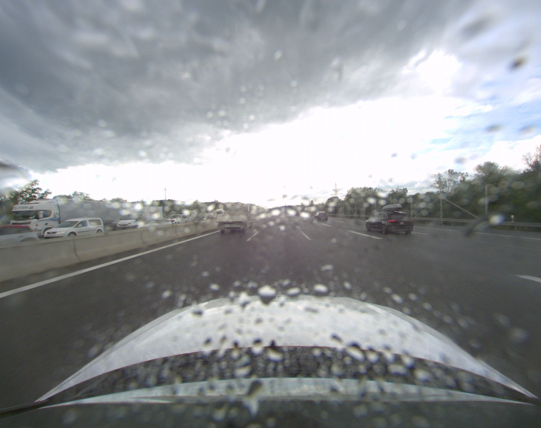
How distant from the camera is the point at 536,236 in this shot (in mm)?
11740

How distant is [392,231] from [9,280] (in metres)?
16.1

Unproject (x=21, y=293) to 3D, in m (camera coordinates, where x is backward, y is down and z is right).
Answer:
(-4.82, 1.61, -5.14)

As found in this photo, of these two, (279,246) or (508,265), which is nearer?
(508,265)

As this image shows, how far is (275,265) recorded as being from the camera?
622 cm

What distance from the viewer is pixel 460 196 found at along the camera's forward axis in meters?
54.2

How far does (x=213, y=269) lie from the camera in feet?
19.9

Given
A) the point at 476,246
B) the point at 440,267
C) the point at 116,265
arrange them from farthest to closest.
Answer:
the point at 476,246
the point at 116,265
the point at 440,267

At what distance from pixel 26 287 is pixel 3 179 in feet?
247

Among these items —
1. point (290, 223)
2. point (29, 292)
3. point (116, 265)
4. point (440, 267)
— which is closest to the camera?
point (29, 292)

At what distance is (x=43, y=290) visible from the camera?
16.2 feet

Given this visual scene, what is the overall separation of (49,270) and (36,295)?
9.20 feet

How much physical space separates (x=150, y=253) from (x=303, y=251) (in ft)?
19.7

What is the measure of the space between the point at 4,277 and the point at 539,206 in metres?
63.1

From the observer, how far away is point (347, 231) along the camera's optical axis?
17.0m

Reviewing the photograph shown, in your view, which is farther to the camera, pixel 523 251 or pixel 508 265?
pixel 523 251

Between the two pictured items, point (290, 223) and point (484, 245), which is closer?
point (484, 245)

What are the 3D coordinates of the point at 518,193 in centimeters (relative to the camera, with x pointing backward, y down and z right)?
(-3815, -365, 4427)

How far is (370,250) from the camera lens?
8300 millimetres

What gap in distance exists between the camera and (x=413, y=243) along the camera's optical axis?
9.85 m

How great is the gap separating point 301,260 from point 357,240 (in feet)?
18.9

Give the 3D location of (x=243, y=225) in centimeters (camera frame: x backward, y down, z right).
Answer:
(-1778, 92, -211)

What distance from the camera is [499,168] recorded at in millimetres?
41998
